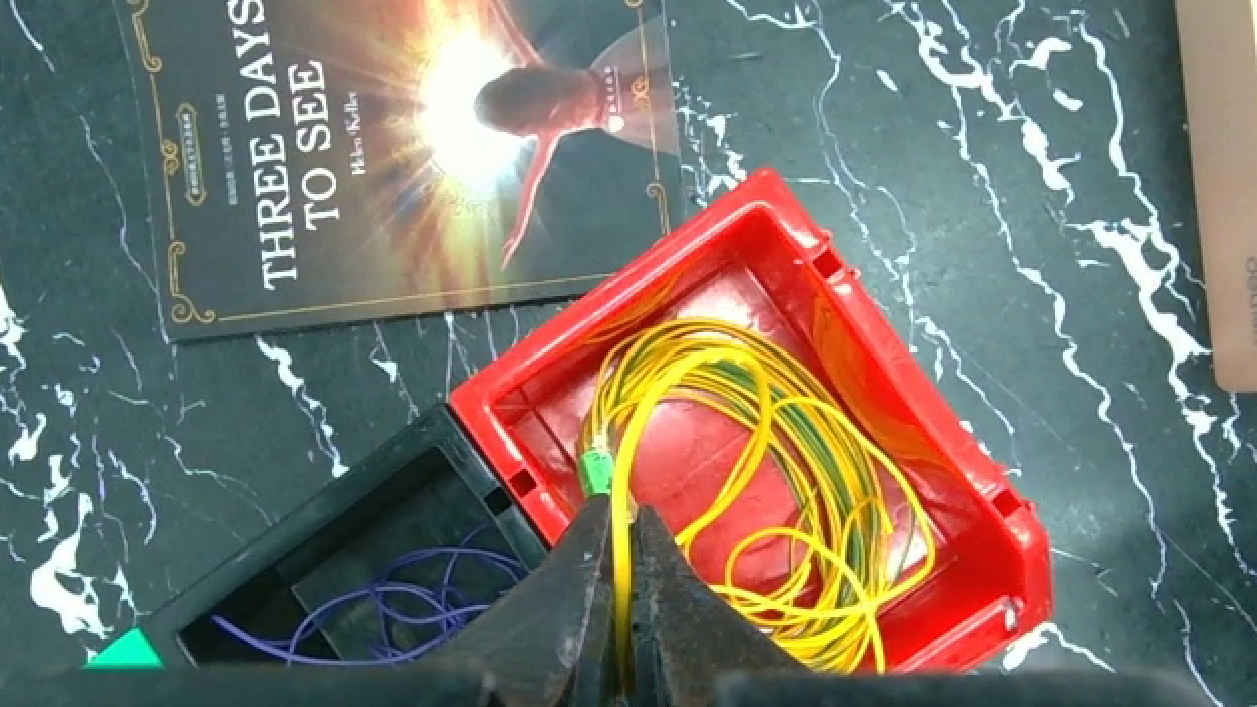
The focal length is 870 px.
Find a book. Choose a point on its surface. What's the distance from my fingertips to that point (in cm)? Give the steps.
Where the fingertips would meet: pixel (620, 516), depth ≈ 14.9 cm
Book: pixel (405, 93), depth ≈ 33.1 cm
Forward = object depth − fingertip depth = 33.1 − 14.9 = 18.2 cm
Right of the fingertips ≈ -8.6 cm
Down from the fingertips ≈ -14.0 cm
Distance = √(forward² + right² + down²) = √(18.2² + (-8.6)² + (-14.0)²) = 24.5 cm
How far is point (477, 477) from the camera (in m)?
0.261
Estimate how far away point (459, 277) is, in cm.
33.3
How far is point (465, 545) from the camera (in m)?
0.338
